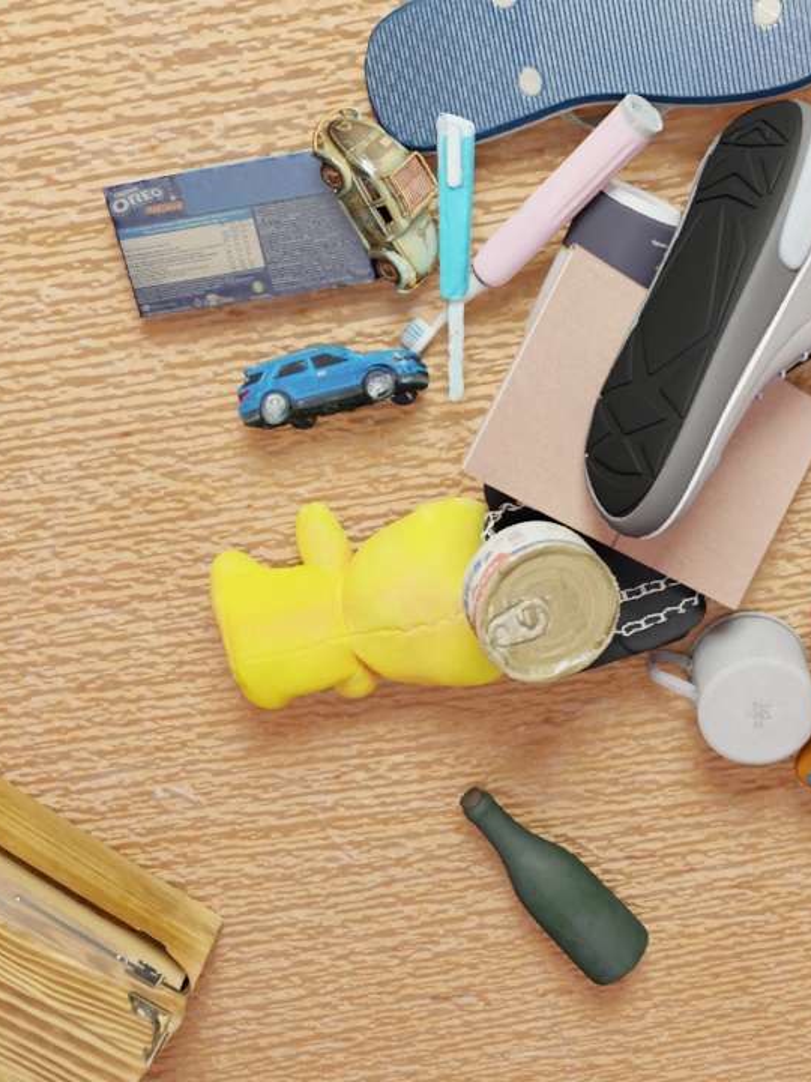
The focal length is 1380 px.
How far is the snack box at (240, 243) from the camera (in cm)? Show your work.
Edge pixels: (121, 252), (347, 215)
Physical size parallel to the image plane ≈ 13.9 cm
Size in the image = √((347 − 121)² + (252 − 215)²) = 229 px
Distance from the camera = focal length × physical size ÷ size in the image = 1380 × 13.9 ÷ 229 = 83.8 cm
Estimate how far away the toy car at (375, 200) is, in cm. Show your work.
Edge pixels: (336, 110), (429, 275)
Physical size parallel to the image plane ≈ 11.0 cm
Size in the image = √((429 − 336)² + (275 − 110)²) = 189 px
Distance from the camera = focal length × physical size ÷ size in the image = 1380 × 11.0 ÷ 189 = 80.3 cm
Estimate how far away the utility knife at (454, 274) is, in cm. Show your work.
Edge pixels: (455, 115), (455, 401)
Physical size parallel to the image plane ≈ 16.8 cm
Size in the image = 401 − 115 = 286 px
Distance from the camera = focal length × physical size ÷ size in the image = 1380 × 16.8 ÷ 286 = 81.1 cm
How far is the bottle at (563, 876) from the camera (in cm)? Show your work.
Edge pixels: (461, 797), (633, 968)
Physical size parallel to the image plane ≈ 17.4 cm
Size in the image = √((633 − 461)² + (968 − 797)²) = 243 px
Distance from the camera = focal length × physical size ÷ size in the image = 1380 × 17.4 ÷ 243 = 98.8 cm
